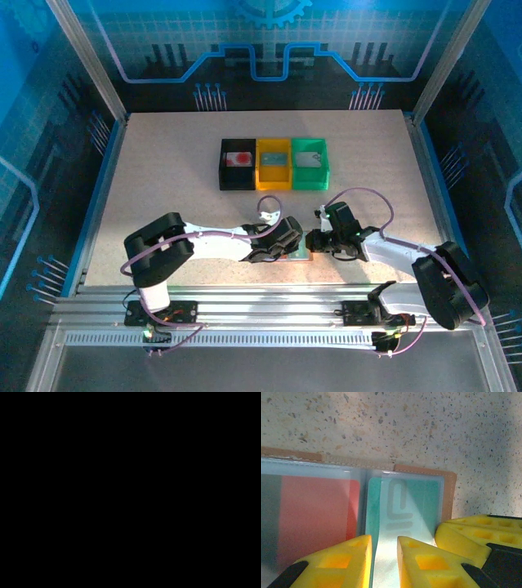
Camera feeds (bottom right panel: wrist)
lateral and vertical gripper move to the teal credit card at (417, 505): 22 millimeters right, 8 millimeters up
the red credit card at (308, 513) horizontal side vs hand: left
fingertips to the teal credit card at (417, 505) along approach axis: 27 millimeters
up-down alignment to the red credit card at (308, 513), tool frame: 23 millimeters up
